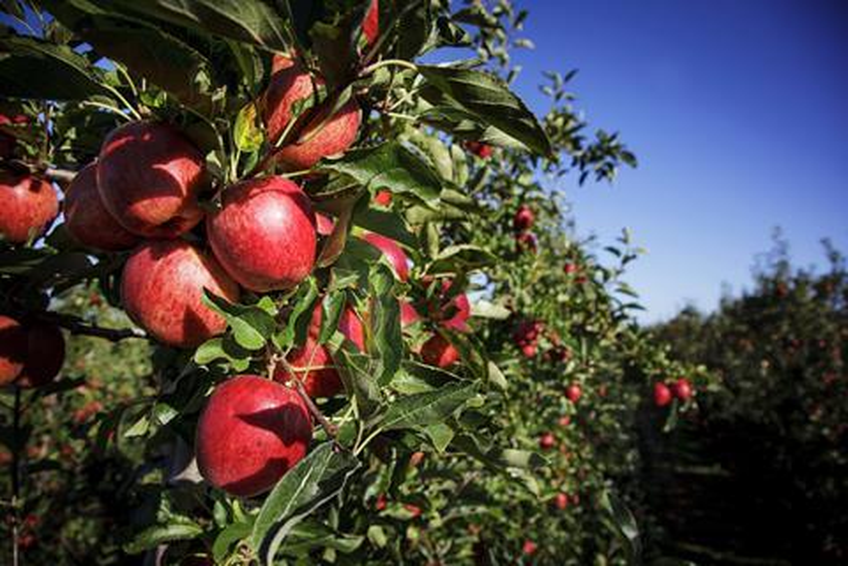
How far should the jaws open to grab the ripe red apple near (175, 292)? Measure in cm. Use a full sentence.
In reality, the ripe red apple near (175, 292) is 7.6 cm wide.
What depth would a depth sensor at the camera report for the ripe red apple near (175, 292)? Measure in cm. Use a full sentence.
In this image, the depth of the ripe red apple near (175, 292) is roughly 40.7 cm.
what length is the leaf near (486, 103)
Measure in cm. Use a full sentence.
The longest visible dimension of the leaf near (486, 103) is 8.9 cm.
